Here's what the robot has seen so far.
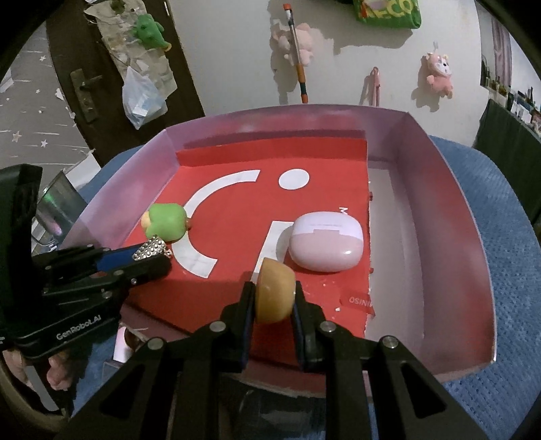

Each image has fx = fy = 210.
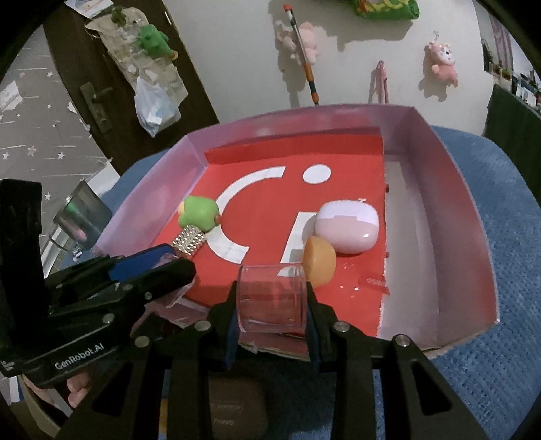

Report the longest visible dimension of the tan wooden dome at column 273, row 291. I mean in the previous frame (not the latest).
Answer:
3.2cm.
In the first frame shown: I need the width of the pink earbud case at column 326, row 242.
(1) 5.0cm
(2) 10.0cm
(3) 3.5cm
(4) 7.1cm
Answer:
(1)
